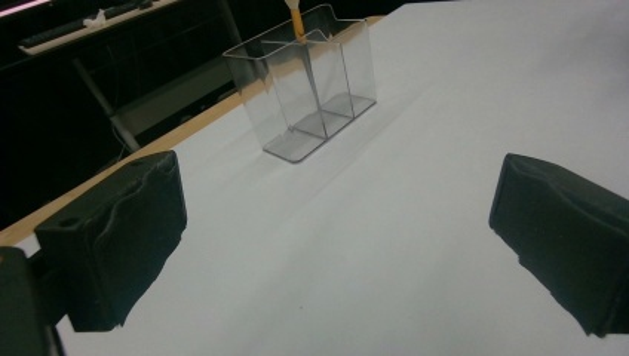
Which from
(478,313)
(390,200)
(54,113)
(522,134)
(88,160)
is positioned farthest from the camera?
(88,160)

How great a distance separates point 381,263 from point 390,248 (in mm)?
12

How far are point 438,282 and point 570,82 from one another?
0.831 ft

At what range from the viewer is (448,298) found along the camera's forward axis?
17.0 cm

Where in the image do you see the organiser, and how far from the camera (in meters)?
(307, 89), 0.279 meters

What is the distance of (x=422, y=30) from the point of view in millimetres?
504

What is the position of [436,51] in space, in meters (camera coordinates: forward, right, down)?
(0.429, 0.164, -0.170)

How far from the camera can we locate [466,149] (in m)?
0.259

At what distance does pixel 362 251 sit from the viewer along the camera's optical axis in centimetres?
20.7

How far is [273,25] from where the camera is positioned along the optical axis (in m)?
2.419

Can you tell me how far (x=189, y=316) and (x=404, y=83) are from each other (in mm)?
321

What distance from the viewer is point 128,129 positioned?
1557 millimetres

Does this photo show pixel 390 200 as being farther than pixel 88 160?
No

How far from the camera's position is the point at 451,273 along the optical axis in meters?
0.181

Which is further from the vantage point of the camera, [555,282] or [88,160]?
[88,160]

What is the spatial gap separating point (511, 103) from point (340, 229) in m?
0.206

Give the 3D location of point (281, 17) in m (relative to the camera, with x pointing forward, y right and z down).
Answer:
(2.443, -0.254, -1.228)

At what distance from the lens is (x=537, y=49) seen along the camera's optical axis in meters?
0.362
